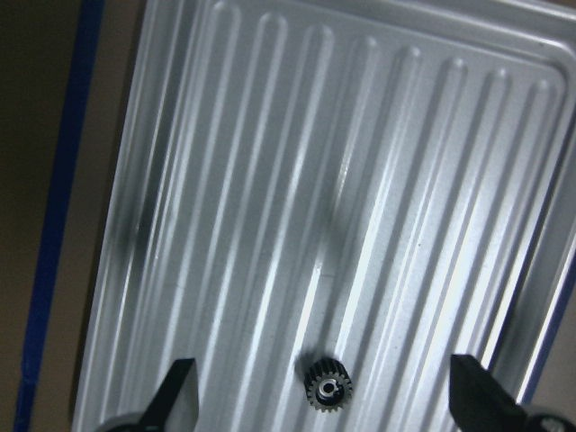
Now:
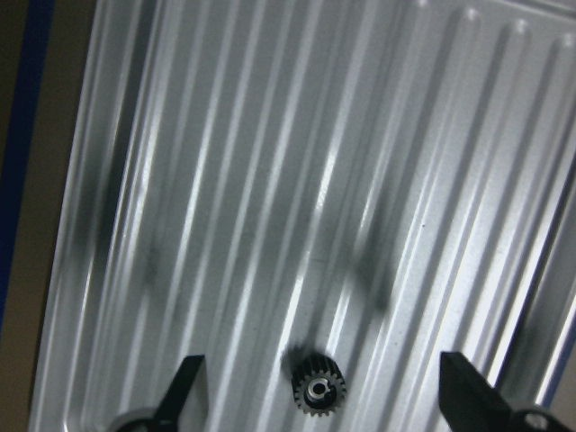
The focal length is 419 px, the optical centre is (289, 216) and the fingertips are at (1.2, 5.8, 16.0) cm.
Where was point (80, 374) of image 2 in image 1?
[116, 380]
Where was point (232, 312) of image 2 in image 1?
[252, 323]
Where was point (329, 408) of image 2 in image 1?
[338, 404]
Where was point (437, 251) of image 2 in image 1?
[432, 266]
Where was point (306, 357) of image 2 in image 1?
[317, 360]
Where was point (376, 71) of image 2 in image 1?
[377, 113]
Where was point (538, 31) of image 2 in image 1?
[518, 77]
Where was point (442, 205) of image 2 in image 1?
[435, 227]
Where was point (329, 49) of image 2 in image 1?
[337, 95]
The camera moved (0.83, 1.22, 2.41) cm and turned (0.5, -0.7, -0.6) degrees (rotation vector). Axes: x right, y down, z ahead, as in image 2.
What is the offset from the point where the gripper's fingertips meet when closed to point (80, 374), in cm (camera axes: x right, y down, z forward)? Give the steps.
In image 1: (116, 380)
Lens distortion: small
With the camera's turn undone = (116, 380) rotated by (-0.5, 0.7, 0.6) degrees = (120, 382)
Parallax in x = 120 − 80 = 40 px
Pixels from centre = 120 − 289 = -169 px
Depth = (focal length × move right − pixels from centre × move ahead) / parallax = (419 × 0.83 − (-169) × 2.41) / 40 = (347.77 − (-407.29)) / 40 = 755.06 / 40 = 18.9 cm
Right of the camera = (x − centre x) × depth / focal length = (80 − 289) × 18.9 / 419 = -9.4 cm
Down from the camera = (y − centre y) × depth / focal length = (374 − 216) × 18.9 / 419 = 7.1 cm
From the fingertips = (right, down, depth) − fingertips = (-9.4, 7.1, 18.9) − (1.2, 5.8, 16.0) = (-10.6, 1.3, 2.9) cm
Would the fingertips close on that exact spot? no
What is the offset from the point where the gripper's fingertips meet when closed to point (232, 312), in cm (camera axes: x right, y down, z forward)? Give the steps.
In image 1: (252, 323)
Lens distortion: small
With the camera's turn undone = (252, 323) rotated by (-0.5, 0.7, 0.6) degrees = (256, 326)
Parallax in x = 256 − 232 = 24 px
Pixels from centre = 256 − 289 = -33 px
Depth = (focal length × move right − pixels from centre × move ahead) / parallax = (419 × 0.83 − (-33) × 2.41) / 24 = (347.77 − (-79.53)) / 24 = 427.3 / 24 = 17.8 cm
Right of the camera = (x − centre x) × depth / focal length = (232 − 289) × 17.8 / 419 = -2.4 cm
Down from the camera = (y − centre y) × depth / focal length = (312 − 216) × 17.8 / 419 = 4.1 cm
From the fingertips = (right, down, depth) − fingertips = (-2.4, 4.1, 17.8) − (1.2, 5.8, 16.0) = (-3.6, -1.7, 1.8) cm
Would the fingertips close on that exact spot? no
